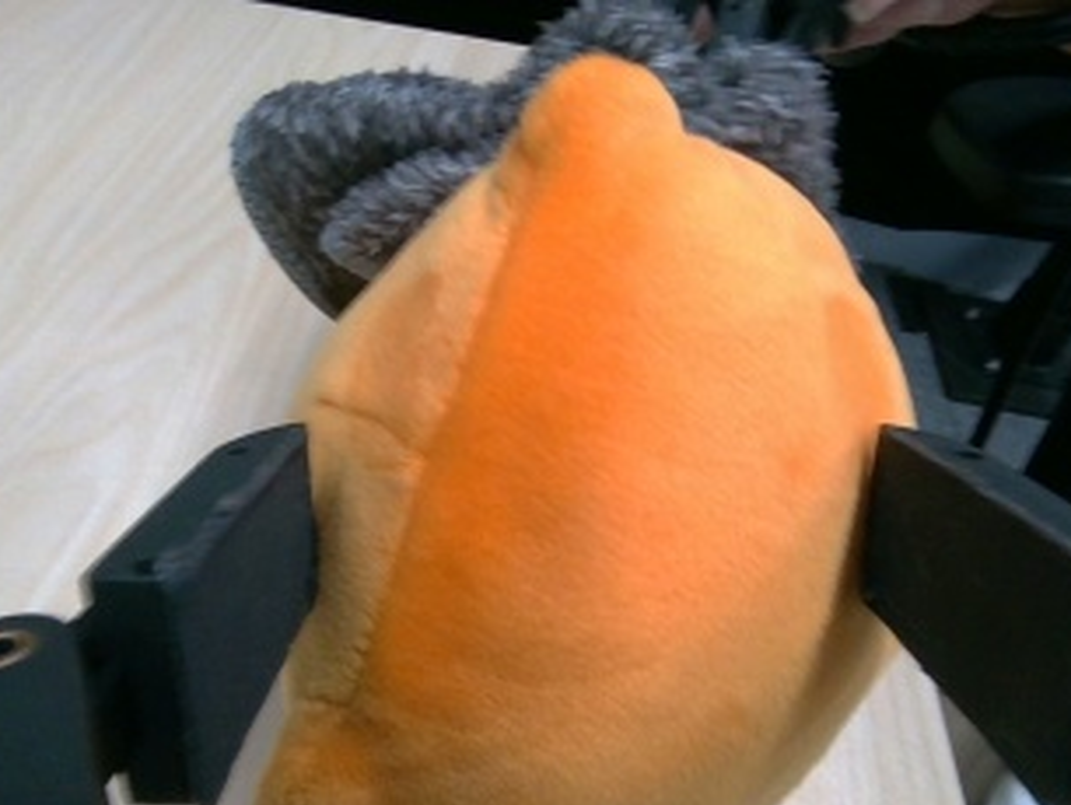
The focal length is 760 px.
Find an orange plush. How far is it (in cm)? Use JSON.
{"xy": [607, 390], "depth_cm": 8.1}
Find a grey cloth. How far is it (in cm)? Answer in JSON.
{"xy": [358, 148], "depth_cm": 14.4}
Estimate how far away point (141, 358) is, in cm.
24.1
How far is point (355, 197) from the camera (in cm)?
14.3
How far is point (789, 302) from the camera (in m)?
0.090
